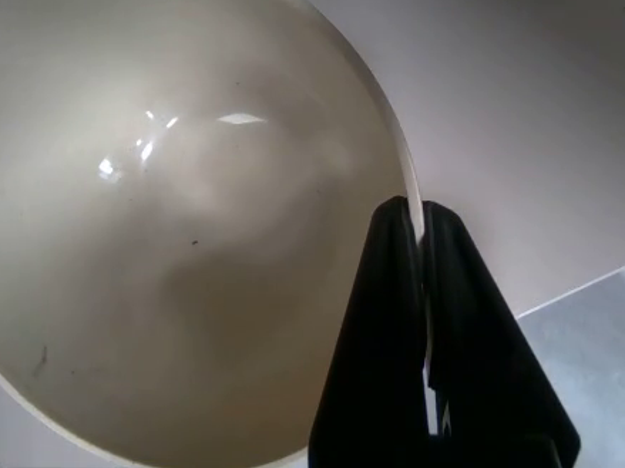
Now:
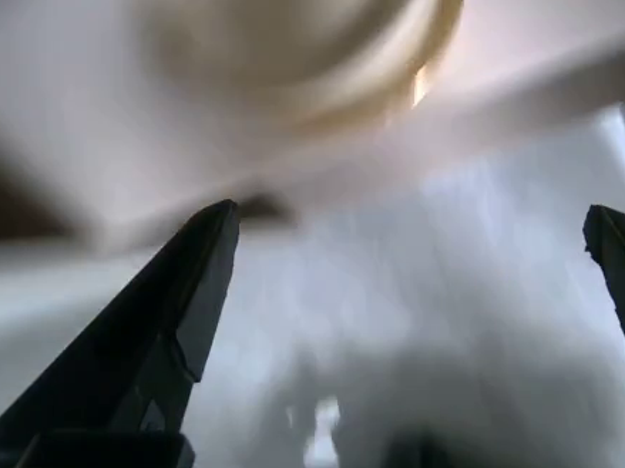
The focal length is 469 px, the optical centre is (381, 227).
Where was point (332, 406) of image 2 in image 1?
out of view
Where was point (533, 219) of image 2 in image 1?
[563, 374]
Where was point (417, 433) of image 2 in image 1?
out of view
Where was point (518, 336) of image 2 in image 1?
out of view
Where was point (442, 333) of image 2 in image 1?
out of view
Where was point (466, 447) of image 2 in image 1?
out of view
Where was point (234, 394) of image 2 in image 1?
out of view
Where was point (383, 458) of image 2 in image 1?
out of view
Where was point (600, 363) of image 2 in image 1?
out of view
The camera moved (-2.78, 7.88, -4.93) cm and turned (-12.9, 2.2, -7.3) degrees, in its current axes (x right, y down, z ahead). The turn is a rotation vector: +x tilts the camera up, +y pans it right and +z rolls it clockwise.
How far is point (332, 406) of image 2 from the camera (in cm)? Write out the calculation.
Same point in image 1: out of view, so can't triangulate
Depth ≈ 72.5 cm
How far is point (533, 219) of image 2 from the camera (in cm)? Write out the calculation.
Same point in image 1: (563, 374)
Lens distortion: small
Corrected for the turn = (563, 374) rotated by (12.9, -2.2, 7.3) degrees = (522, 282)
Disparity in y = 282 - 219 = 63 px
Pixels from centre = 282 - 227 = 55 px
Depth = (focal length * move down - pixels from centre * move ahead) / disparity = (469 * 7.88 - 55 * (-4.93)) / 63 = (3695.72 - (-271.15)) / 63 = 3966.87 / 63 = 63.0 cm
